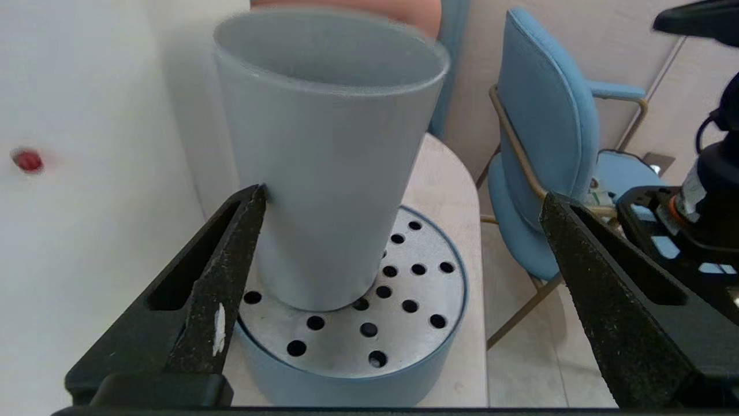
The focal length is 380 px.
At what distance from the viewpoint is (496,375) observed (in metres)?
0.966

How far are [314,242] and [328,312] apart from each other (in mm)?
45

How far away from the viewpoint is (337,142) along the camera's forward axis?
0.368 ft

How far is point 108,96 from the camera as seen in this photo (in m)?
0.110

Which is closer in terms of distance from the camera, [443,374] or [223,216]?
[223,216]

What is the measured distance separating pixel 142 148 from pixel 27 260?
5.0 centimetres

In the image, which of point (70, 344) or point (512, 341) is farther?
point (512, 341)

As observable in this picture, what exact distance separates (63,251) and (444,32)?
1.077 metres

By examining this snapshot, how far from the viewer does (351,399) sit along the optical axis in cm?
16.3

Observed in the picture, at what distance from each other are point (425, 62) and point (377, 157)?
45mm

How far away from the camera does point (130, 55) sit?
0.110 metres

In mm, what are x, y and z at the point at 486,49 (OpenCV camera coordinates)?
(333, -470, 1073)

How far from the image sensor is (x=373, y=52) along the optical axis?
6.08 inches

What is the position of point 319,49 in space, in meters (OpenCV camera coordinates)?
(-0.021, -0.068, 0.155)

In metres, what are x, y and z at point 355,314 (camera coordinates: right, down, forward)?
(-0.007, 0.047, 0.172)

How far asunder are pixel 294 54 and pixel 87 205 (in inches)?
3.64

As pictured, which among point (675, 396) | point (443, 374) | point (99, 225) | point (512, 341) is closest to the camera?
point (675, 396)

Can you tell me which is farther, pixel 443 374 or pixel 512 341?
pixel 512 341

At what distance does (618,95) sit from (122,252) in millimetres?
1385

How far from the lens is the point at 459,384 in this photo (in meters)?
0.196

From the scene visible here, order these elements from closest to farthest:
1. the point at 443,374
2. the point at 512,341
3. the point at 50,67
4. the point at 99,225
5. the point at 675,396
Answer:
the point at 675,396
the point at 50,67
the point at 99,225
the point at 443,374
the point at 512,341

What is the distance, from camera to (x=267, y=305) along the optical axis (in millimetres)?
173

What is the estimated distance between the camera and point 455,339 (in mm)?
216
